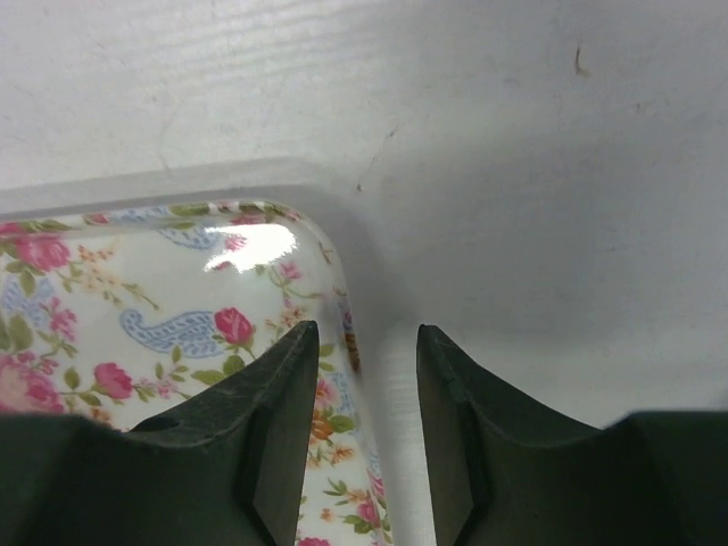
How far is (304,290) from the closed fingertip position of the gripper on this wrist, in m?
0.025

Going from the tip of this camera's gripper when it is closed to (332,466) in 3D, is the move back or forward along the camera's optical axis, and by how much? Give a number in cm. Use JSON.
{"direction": "forward", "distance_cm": 4.1}

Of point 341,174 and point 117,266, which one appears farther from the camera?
point 117,266

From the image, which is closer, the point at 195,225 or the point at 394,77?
the point at 394,77

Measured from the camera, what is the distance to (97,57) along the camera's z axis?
13.8 cm

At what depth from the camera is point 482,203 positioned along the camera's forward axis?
0.142 m

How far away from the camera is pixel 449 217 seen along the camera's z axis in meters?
0.145

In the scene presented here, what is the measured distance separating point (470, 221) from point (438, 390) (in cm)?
6.2

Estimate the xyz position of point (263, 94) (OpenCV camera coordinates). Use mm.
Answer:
(-28, -49, 136)

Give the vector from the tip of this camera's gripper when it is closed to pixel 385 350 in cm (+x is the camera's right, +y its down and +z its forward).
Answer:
(0.6, 0.8, 1.5)

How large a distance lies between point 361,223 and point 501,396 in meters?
0.074

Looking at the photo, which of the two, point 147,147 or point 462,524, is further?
point 147,147

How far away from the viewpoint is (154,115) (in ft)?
0.467

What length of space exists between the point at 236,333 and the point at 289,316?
0.067 ft

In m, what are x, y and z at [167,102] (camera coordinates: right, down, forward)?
(-0.055, -0.048, 0.140)

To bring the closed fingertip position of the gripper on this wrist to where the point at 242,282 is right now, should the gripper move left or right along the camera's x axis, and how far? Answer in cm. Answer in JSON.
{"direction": "left", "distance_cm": 4.0}

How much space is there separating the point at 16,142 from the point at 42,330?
67mm

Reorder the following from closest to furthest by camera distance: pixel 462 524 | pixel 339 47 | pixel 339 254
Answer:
pixel 462 524
pixel 339 47
pixel 339 254

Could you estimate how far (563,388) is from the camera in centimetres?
16.5

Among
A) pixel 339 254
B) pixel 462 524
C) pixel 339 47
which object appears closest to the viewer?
pixel 462 524

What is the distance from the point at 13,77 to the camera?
0.143m

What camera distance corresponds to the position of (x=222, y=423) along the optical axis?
0.074 meters

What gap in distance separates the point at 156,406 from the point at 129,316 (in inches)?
1.53

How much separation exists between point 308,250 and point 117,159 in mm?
63

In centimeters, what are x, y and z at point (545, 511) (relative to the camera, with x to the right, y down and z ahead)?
(1.8, 2.4, 4.9)

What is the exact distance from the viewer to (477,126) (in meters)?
0.133

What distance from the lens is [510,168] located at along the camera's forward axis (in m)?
0.137
